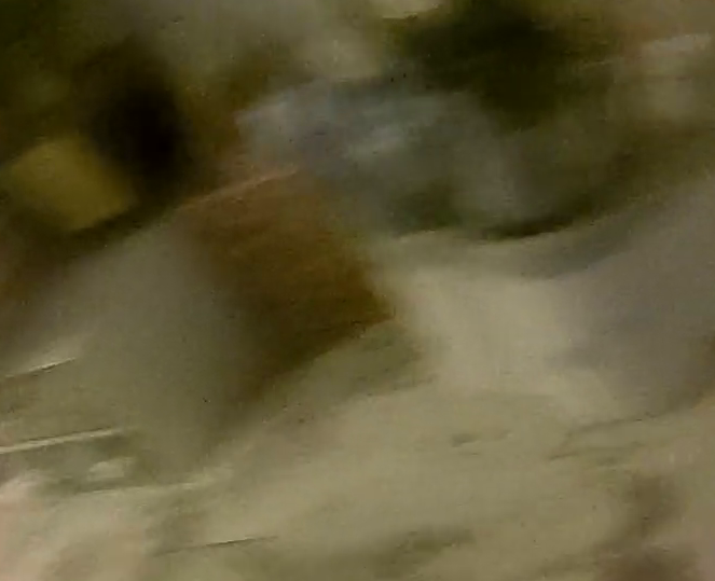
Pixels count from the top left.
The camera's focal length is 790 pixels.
how far away is the point at [400, 216] from the camera in this shot
268 mm
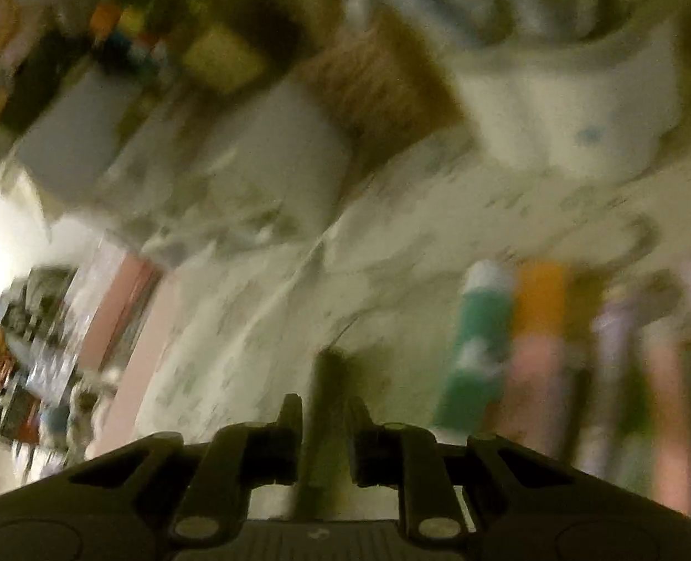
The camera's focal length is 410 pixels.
how far away is the point at [472, 188] from the camera in this shot
249 mm
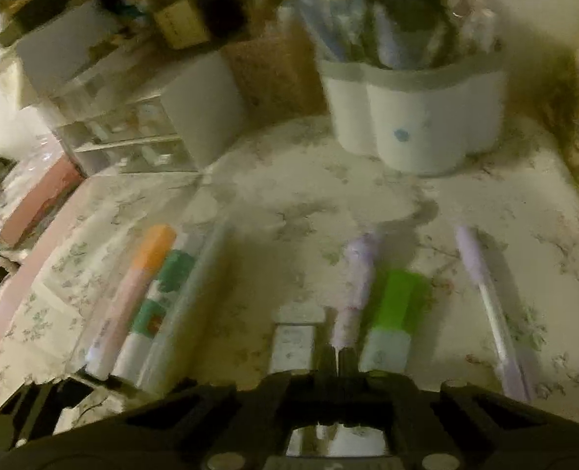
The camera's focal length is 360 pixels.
how far away is the point at [569, 283] from the camera in this shot
170 mm
